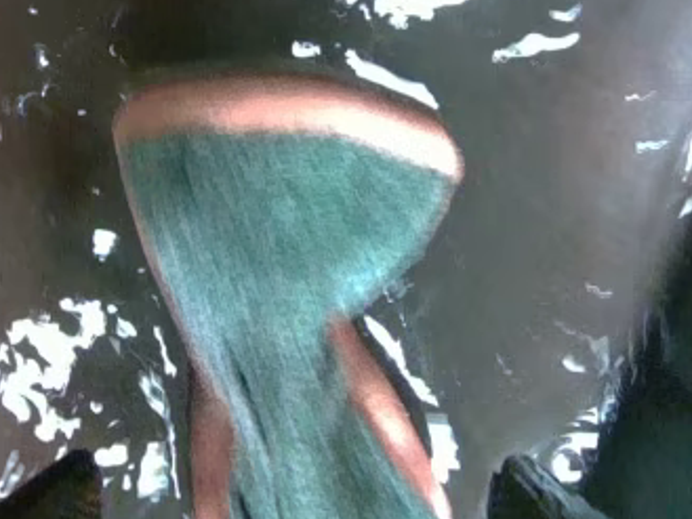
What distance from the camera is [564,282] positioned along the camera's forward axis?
0.14 metres

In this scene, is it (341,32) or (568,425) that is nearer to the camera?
(341,32)

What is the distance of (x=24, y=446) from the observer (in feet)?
0.47

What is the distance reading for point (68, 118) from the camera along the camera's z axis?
0.12 meters

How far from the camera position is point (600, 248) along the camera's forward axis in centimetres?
13.9

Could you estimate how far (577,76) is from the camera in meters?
0.12

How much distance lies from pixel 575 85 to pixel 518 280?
3.9cm

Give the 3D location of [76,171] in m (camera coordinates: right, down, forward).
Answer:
(-0.049, -0.016, 0.121)

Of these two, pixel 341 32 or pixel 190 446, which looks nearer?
pixel 341 32

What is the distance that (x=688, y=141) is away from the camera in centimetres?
13.2

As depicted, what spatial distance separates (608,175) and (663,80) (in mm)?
19

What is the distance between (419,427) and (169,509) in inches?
2.33

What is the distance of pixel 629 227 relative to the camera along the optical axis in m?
0.14

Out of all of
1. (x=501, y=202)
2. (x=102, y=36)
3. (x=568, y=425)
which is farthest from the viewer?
(x=568, y=425)

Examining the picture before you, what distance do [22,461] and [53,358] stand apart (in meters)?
0.03

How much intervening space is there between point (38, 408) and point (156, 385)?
0.03 metres

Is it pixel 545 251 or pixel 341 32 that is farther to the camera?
pixel 545 251

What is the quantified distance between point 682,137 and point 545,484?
7.9 cm

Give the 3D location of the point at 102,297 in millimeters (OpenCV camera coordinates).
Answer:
(-48, 7, 131)

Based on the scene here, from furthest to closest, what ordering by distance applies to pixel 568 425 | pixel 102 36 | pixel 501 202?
pixel 568 425 > pixel 501 202 > pixel 102 36

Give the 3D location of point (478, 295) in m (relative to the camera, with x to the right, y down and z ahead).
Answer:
(0.026, 0.007, 0.140)

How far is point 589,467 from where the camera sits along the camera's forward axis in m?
0.16

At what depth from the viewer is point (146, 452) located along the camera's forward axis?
5.76 inches
